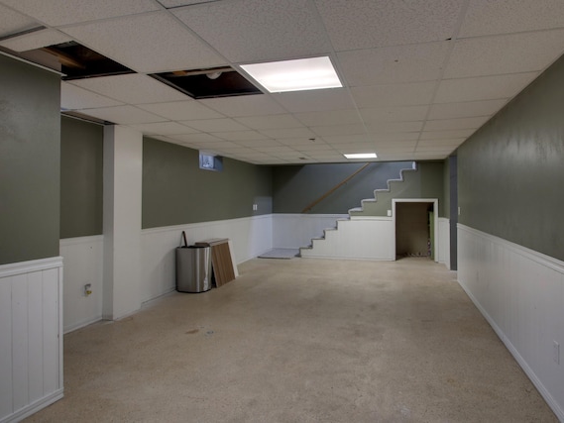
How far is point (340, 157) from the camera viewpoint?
23.9 ft

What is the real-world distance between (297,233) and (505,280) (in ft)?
21.8

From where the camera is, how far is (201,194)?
6393 mm

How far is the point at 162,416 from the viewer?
2.34 m

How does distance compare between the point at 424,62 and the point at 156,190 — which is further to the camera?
the point at 156,190

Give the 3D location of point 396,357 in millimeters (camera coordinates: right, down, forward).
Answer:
(1027, 1301, 3207)

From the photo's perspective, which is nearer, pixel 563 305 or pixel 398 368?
pixel 563 305

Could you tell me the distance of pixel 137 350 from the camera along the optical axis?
3.40m

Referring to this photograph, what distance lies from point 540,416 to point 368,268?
512 cm

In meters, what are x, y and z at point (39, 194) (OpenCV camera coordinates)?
(-1.65, -0.11, 2.44)

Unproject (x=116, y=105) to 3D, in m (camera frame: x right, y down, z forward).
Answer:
(-1.54, -0.99, 3.35)

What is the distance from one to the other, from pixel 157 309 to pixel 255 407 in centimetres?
269

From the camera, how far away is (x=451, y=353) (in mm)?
3267

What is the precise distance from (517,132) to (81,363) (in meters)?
4.23

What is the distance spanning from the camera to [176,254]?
221 inches

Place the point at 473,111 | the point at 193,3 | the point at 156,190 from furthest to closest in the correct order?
the point at 156,190, the point at 473,111, the point at 193,3

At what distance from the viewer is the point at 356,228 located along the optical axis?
8.59 metres

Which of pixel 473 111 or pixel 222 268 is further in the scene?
pixel 222 268

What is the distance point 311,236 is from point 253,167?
2498mm

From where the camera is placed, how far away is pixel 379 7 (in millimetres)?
1662

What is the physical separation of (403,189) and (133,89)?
678 centimetres

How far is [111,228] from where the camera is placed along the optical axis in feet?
13.9

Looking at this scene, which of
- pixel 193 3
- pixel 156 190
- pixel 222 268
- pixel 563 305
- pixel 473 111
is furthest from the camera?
pixel 222 268
